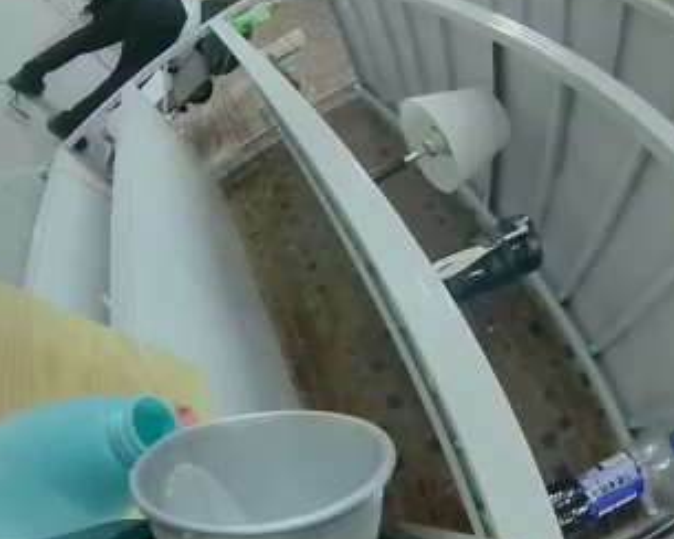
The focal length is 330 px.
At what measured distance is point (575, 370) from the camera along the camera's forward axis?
82.3cm

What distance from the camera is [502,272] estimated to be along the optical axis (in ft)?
1.559

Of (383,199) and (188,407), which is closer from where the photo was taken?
(188,407)

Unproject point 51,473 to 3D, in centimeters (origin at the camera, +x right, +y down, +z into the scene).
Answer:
(-9.5, 6.4, 7.2)

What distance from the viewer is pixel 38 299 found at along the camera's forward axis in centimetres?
21.3

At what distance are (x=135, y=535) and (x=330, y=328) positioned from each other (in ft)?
3.435

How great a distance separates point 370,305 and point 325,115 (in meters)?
1.057

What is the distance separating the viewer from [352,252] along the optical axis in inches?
44.63

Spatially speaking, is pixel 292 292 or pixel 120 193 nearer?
pixel 120 193

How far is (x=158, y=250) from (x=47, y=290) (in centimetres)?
48.3

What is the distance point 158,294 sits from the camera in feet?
1.954

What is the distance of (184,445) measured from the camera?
8.4 cm

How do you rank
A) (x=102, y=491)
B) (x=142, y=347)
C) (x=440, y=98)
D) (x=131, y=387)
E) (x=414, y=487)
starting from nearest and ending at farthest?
(x=102, y=491), (x=131, y=387), (x=142, y=347), (x=440, y=98), (x=414, y=487)

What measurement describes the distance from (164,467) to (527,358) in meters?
1.013

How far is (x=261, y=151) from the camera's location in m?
1.691

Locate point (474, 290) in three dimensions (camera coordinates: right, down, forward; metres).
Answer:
(0.198, 0.025, 0.483)

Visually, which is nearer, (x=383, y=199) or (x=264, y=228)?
(x=383, y=199)

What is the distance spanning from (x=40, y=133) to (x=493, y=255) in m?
2.029

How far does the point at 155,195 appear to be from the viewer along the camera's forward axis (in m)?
0.836

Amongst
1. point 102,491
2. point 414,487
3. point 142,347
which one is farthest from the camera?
point 414,487

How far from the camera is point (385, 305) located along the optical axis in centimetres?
97.8

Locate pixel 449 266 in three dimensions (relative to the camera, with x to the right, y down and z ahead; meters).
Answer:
(0.153, -0.008, 0.463)

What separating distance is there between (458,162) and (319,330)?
66.4 centimetres
